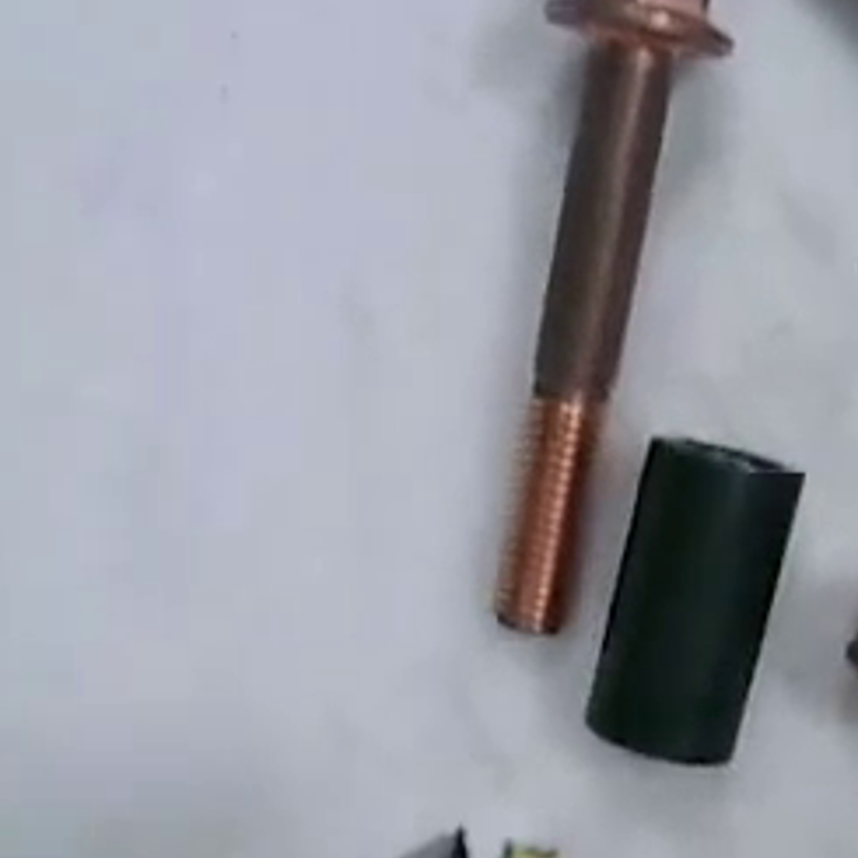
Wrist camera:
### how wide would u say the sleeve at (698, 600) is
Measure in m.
roughly 0.02m

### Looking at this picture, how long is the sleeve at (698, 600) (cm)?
roughly 4cm

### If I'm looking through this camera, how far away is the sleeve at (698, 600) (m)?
roughly 0.17m

